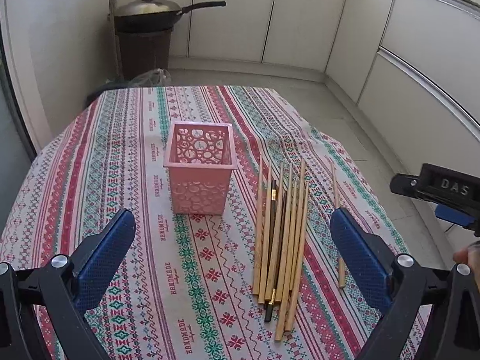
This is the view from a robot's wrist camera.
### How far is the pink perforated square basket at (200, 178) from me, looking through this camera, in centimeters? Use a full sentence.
Looking through the camera, the pink perforated square basket at (200, 178) is about 25.8 centimeters away.

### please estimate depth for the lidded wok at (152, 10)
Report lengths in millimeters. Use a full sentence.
Relative to the camera, the lidded wok at (152, 10) sits at a depth of 767 millimeters.

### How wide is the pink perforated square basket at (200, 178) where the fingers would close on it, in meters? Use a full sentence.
The pink perforated square basket at (200, 178) is approximately 0.073 meters in width.

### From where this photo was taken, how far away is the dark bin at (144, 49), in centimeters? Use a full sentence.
In this image, the depth of the dark bin at (144, 49) is roughly 88.0 centimeters.

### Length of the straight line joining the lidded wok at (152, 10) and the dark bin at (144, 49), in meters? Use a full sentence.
Between the lidded wok at (152, 10) and the dark bin at (144, 49), the distance is 0.172 meters.

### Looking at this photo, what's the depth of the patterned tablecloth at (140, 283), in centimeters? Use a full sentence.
The patterned tablecloth at (140, 283) sits 22.3 centimeters from the camera.

